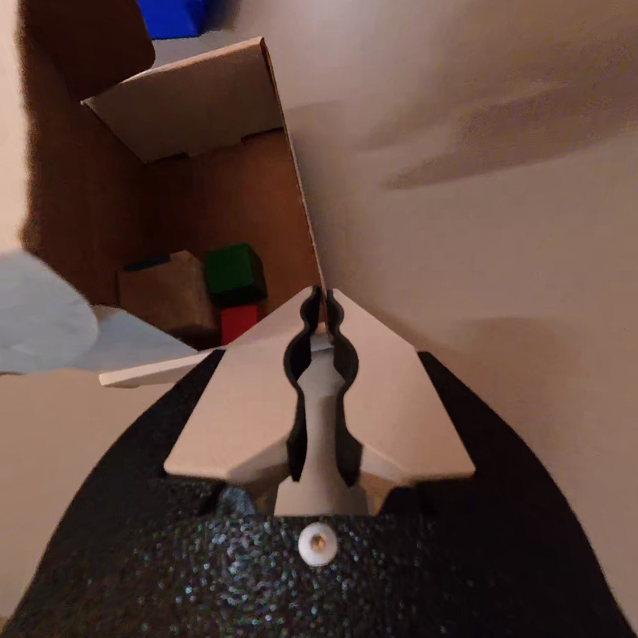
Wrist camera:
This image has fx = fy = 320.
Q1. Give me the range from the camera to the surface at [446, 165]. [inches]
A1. Close to 7.8 inches.

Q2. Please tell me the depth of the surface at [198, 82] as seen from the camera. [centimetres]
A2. Its depth is about 17.5 centimetres.

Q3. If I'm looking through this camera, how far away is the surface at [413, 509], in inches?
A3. The camera is 2.3 inches from the surface at [413, 509].

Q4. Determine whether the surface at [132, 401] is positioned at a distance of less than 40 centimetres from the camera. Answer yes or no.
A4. Yes

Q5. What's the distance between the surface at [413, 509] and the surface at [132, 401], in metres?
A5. The distance is about 0.192 metres.

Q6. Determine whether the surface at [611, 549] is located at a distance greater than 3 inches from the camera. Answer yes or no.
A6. Yes

